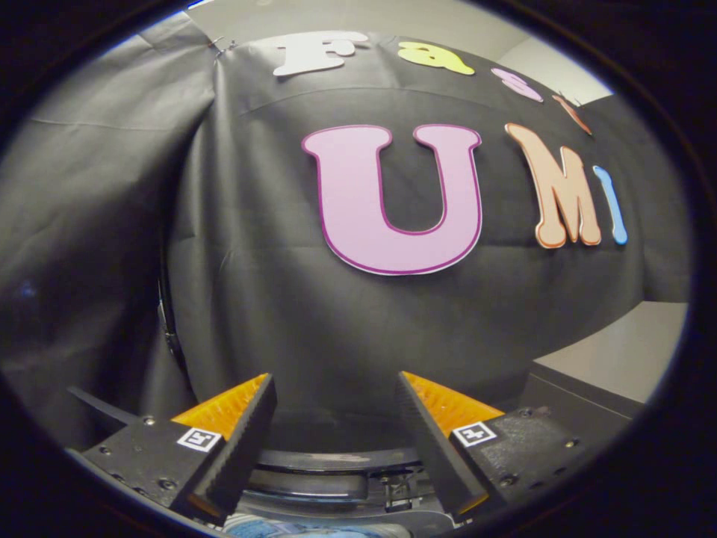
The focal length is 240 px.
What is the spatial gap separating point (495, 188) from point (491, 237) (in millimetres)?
101

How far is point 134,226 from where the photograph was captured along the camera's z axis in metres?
0.24

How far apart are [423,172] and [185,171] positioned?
400mm

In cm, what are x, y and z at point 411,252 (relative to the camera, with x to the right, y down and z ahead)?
(7.4, -2.7, 33.9)

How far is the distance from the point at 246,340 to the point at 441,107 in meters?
0.59

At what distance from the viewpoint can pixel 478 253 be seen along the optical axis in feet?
1.13

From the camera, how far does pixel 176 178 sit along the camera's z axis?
12.31 inches

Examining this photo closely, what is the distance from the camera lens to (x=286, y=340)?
32.8cm

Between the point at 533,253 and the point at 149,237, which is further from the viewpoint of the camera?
the point at 533,253

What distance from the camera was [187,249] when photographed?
1.029 feet

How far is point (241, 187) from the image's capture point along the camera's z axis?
0.34 metres

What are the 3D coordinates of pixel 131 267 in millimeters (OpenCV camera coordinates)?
(-337, -7, 248)

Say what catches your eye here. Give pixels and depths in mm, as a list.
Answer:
- black cloth wall [274, 298]: 331 mm

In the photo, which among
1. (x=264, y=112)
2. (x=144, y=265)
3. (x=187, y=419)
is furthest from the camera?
(x=264, y=112)

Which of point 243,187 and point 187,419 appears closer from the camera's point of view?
point 187,419

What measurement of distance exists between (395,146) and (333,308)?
0.31m

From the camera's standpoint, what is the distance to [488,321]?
340 millimetres

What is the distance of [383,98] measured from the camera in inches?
13.90
